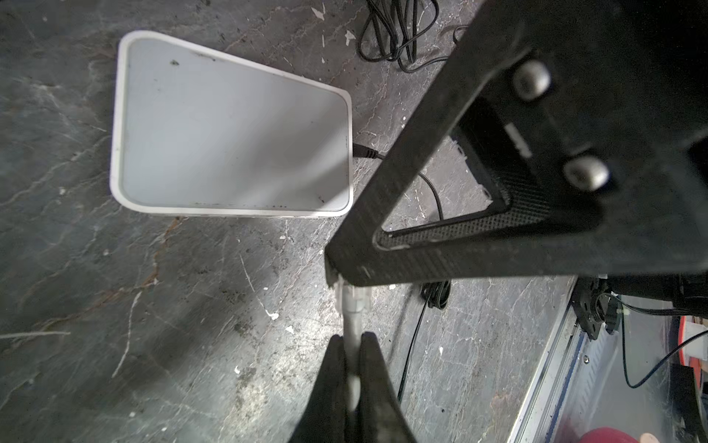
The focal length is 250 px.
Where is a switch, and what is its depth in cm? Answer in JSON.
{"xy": [229, 130], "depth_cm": 11.2}
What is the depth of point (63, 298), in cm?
9.8
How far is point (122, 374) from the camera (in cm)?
10.5
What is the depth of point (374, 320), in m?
0.170
